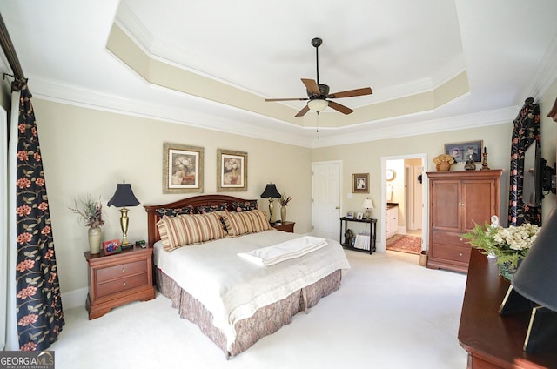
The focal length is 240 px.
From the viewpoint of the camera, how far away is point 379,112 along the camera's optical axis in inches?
183

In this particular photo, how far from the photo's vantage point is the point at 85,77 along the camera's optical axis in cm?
277

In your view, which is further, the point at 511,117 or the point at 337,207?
the point at 337,207

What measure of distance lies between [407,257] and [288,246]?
3.24 meters

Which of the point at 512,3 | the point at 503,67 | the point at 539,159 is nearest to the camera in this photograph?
the point at 512,3

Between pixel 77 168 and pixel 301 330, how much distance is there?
3.31 metres

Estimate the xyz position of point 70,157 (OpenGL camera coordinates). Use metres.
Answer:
(-2.58, 0.34, -3.00)

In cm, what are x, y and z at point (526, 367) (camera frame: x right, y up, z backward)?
(87, -65, -85)

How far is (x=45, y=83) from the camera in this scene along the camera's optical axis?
2.81m

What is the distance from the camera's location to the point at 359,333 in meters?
2.46

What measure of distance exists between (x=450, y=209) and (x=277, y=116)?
136 inches

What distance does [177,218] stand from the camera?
11.2 ft

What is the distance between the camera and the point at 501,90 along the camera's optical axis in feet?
10.4

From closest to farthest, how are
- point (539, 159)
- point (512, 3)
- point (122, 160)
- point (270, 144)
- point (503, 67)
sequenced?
point (512, 3) < point (539, 159) < point (503, 67) < point (122, 160) < point (270, 144)

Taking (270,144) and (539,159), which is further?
(270,144)

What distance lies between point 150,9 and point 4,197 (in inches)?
86.0

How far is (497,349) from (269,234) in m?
3.18

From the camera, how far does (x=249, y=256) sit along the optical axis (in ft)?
8.92

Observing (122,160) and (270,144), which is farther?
(270,144)

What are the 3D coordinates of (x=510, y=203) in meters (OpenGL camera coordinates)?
(3.46, -0.28, -3.60)

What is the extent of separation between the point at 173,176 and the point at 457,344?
409cm

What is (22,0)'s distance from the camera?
1621 mm

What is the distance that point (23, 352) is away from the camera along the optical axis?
6.83 ft
